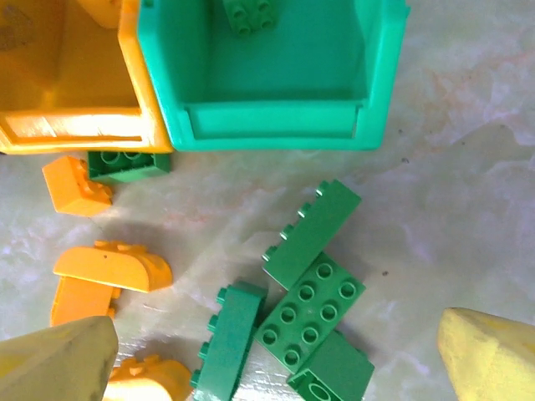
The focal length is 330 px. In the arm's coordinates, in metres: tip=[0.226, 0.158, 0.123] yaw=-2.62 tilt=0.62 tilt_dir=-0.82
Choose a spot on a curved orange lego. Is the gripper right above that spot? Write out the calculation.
Curved orange lego: pixel (153, 379)
Spot straight below the gripper: (301, 292)
Error right in the image: about -0.083 m
Error up in the image: about -0.046 m
Image right, in the arm's axes = (cos(yaw), sin(yaw)) = (cos(-2.62), sin(-2.62)) = (-0.867, -0.498)
Image up, in the arm's axes = (-sin(yaw), cos(yaw)) = (0.498, -0.867)
Move = error right * image right + error up * image up = -0.083 * (-0.867, -0.498) + (-0.046) * (0.498, -0.867) = (0.049, 0.081) m
New position = tip + move = (0.226, 0.158) + (0.049, 0.081) = (0.275, 0.239) m
Length of the move = sqrt(0.049^2 + 0.081^2) = 0.095 m
Lined up (within 0.02 m)? 0.095 >= 0.02, so no
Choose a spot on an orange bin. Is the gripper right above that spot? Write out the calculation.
Orange bin: pixel (77, 91)
Spot straight below the gripper: (301, 292)
Error right in the image: about -0.163 m
Error up in the image: about 0.144 m
Image right, in the arm's axes = (cos(yaw), sin(yaw)) = (cos(-2.62), sin(-2.62)) = (-0.867, -0.498)
Image up, in the arm's axes = (-sin(yaw), cos(yaw)) = (0.498, -0.867)
Move = error right * image right + error up * image up = -0.163 * (-0.867, -0.498) + 0.144 * (0.498, -0.867) = (0.213, -0.044) m
New position = tip + move = (0.226, 0.158) + (0.213, -0.044) = (0.439, 0.114) m
Length of the move = sqrt(0.213^2 + (-0.044)^2) = 0.217 m
Lined up (within 0.02 m)? 0.217 >= 0.02, so no
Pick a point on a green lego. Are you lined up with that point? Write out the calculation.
Green lego: pixel (288, 259)
Spot straight below the gripper: (301, 292)
Error right in the image: about -0.006 m
Error up in the image: about 0.018 m
Image right, in the arm's axes = (cos(yaw), sin(yaw)) = (cos(-2.62), sin(-2.62)) = (-0.867, -0.498)
Image up, in the arm's axes = (-sin(yaw), cos(yaw)) = (0.498, -0.867)
Move = error right * image right + error up * image up = -0.006 * (-0.867, -0.498) + 0.018 * (0.498, -0.867) = (0.014, -0.013) m
New position = tip + move = (0.226, 0.158) + (0.014, -0.013) = (0.240, 0.145) m
Length of the move = sqrt(0.014^2 + (-0.013)^2) = 0.019 m
Lined up (within 0.02 m)? 0.019 < 0.02, so yes
